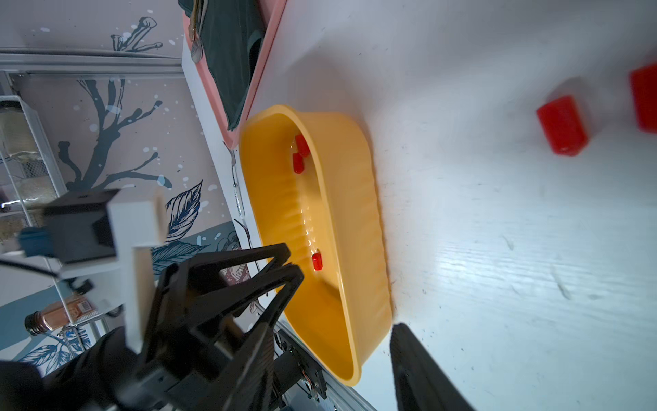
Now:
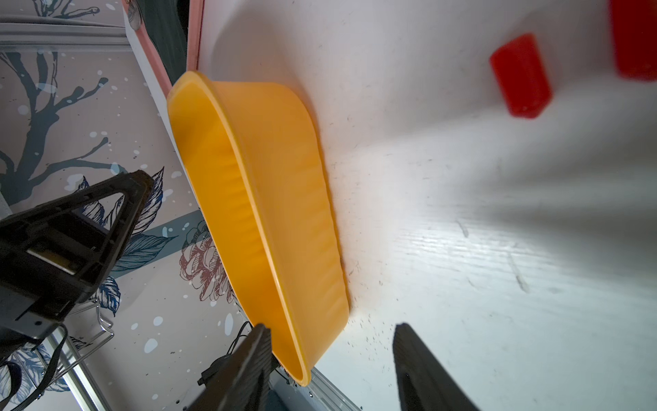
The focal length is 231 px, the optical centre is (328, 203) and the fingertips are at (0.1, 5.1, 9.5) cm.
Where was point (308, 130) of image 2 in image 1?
[366, 155]
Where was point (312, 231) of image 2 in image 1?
[366, 240]
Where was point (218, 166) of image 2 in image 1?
[277, 181]
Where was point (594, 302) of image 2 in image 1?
[631, 307]
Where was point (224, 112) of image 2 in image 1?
[311, 137]
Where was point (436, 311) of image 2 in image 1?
[479, 317]
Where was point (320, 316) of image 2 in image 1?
[369, 318]
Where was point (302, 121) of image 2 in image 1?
[362, 146]
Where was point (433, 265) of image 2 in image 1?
[478, 275]
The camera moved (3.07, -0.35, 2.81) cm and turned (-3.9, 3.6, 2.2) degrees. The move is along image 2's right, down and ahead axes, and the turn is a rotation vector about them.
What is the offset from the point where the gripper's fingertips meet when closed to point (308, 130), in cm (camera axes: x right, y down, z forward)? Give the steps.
Match in image 1: (366, 155)
Lens distortion: small
Without the rotation = (366, 155) rotated by (3.9, -3.6, -2.2) degrees = (350, 138)
Disparity in x = 350 − 308 = 42 px
Pixels from centre = 350 − 328 = 22 px
Depth = (focal length × move right − pixels from centre × move ahead) / disparity = (231 × 3.07 − 22 × 2.81) / 42 = (709.17 − 61.82) / 42 = 647.35 / 42 = 15.4 cm
Right of the camera ≈ -1.3 cm
Down from the camera ≈ -4.5 cm
Offset = (right, down, depth) − fingertips = (-1.3, -4.5, 15.4) − (0.1, 5.1, 9.5) = (-1.4, -9.6, 5.9) cm
Between the fingers? no
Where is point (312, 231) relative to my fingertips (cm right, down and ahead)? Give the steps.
Match in image 1: (366, 240)
Lens distortion: small
Without the rotation = (366, 240) rotated by (3.9, -3.6, -2.2) degrees = (352, 223)
Disparity in x = 352 − 312 = 40 px
Pixels from centre = 352 − 328 = 24 px
Depth = (focal length × move right − pixels from centre × move ahead) / disparity = (231 × 3.07 − 24 × 2.81) / 40 = (709.17 − 67.44) / 40 = 641.73 / 40 = 16.0 cm
Right of the camera ≈ -1.1 cm
Down from the camera ≈ 1.8 cm
Offset = (right, down, depth) − fingertips = (-1.1, 1.8, 16.0) − (0.1, 5.1, 9.5) = (-1.2, -3.3, 6.5) cm
Between the fingers? no
